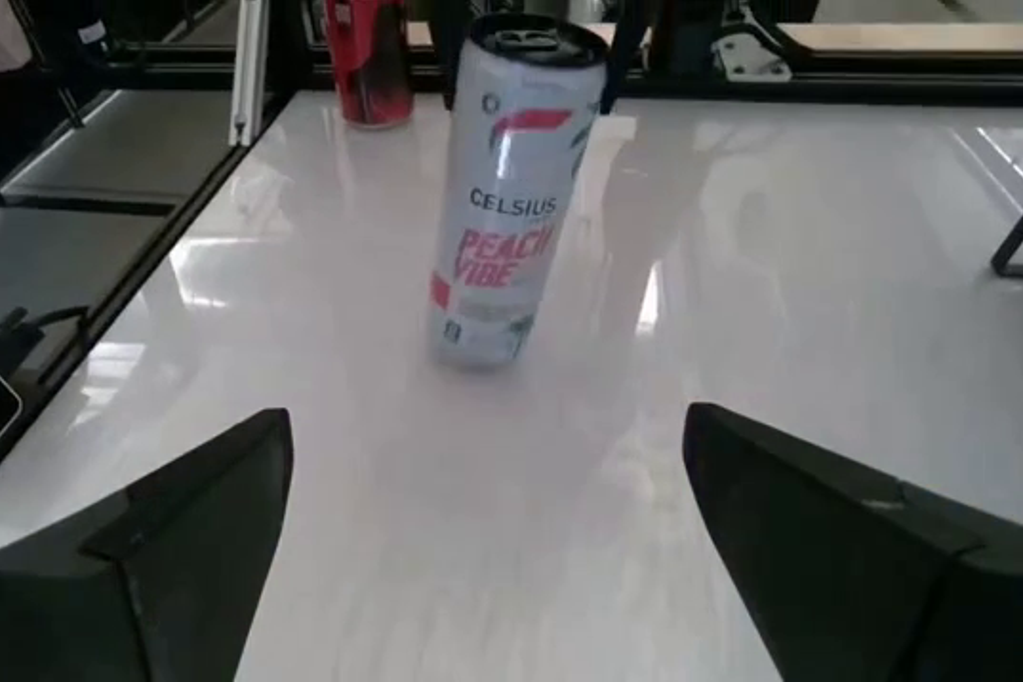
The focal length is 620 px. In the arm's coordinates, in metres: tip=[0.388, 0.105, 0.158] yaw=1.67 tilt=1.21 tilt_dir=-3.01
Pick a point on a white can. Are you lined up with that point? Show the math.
White can: at (496, 206)
Where the gripper would land, going straight down: below the image
Error right in the image ≈ 0.011 m
Error up in the image ≈ 0.156 m
Image right, in the arm's axes = (cos(yaw), sin(yaw)) = (cos(1.67), sin(1.67)) = (-0.099, 0.995)
Image up, in the arm's axes = (-sin(yaw), cos(yaw)) = (-0.995, -0.099)
Move = error right × image right + error up × image up = 0.011 × (-0.099, 0.995) + 0.156 × (-0.995, -0.099) = (-0.156, -0.004) m
New position = tip + move = (0.388, 0.105) + (-0.156, -0.004) = (0.232, 0.101) m
Length of the move = √((-0.156)² + (-0.004)²) = 0.156 m
Lined up (within 0.02 m)? 0.156 ≥ 0.02, so no
